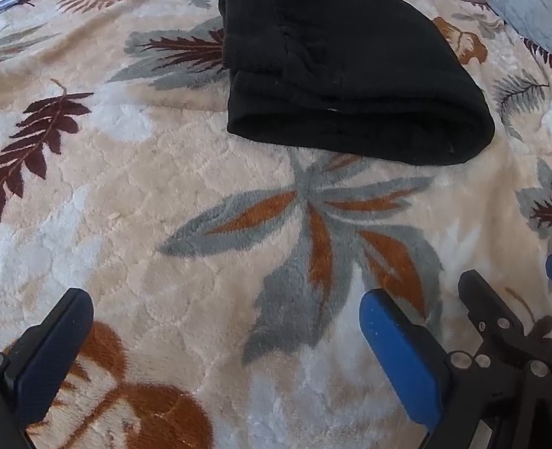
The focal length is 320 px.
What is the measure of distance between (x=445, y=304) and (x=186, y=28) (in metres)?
0.305

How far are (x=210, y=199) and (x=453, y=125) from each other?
172 mm

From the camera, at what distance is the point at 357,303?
153mm

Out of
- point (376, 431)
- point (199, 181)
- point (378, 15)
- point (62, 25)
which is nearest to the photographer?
point (376, 431)

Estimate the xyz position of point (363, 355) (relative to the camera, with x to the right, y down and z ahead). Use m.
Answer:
(0.043, 0.062, 0.142)

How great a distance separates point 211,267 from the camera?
151 millimetres

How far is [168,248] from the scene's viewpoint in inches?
5.96

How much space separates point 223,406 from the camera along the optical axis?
4.85 inches

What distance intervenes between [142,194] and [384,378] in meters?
0.157

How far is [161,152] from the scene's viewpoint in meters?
0.177

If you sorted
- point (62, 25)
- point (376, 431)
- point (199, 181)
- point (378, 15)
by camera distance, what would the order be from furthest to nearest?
point (62, 25) > point (378, 15) > point (199, 181) > point (376, 431)

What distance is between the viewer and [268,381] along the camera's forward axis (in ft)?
0.429

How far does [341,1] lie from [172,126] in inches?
6.46

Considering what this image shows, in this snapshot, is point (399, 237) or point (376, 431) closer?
point (376, 431)

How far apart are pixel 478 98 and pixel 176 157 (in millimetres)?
198

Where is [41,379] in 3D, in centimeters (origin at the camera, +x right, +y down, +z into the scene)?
(-6.1, 4.5, 6.3)

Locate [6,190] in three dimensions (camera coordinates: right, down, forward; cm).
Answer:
(-16.3, -1.8, 14.5)

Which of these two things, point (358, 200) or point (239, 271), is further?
point (358, 200)

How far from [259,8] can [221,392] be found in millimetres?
229

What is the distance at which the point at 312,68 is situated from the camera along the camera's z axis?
0.164 meters

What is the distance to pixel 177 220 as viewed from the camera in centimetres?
15.9

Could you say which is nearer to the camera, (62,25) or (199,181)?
(199,181)

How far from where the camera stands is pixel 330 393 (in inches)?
5.21
